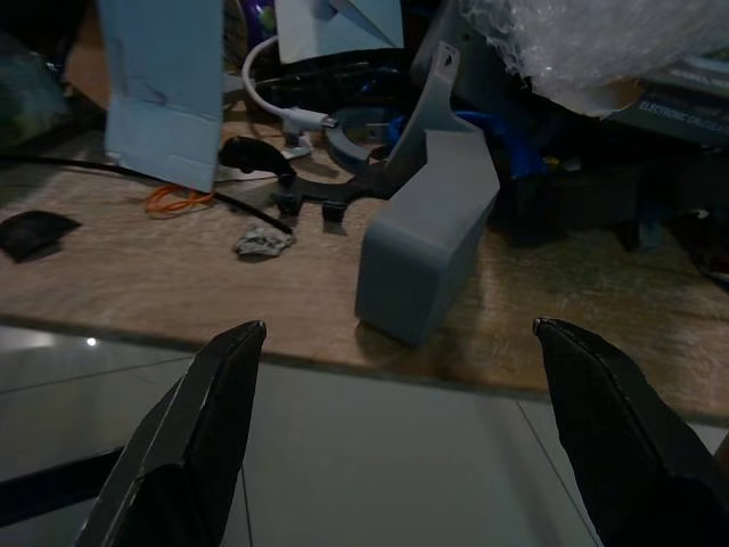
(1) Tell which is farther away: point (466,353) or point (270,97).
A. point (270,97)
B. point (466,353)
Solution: A
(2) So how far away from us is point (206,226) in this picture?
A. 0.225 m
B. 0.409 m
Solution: A
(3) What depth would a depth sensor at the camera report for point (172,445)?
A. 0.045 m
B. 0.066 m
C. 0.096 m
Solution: B
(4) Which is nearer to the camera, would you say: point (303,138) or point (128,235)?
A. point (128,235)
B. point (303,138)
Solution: A
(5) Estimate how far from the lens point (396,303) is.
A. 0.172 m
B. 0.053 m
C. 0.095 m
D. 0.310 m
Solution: A
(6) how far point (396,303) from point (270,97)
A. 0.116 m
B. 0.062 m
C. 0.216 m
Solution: C
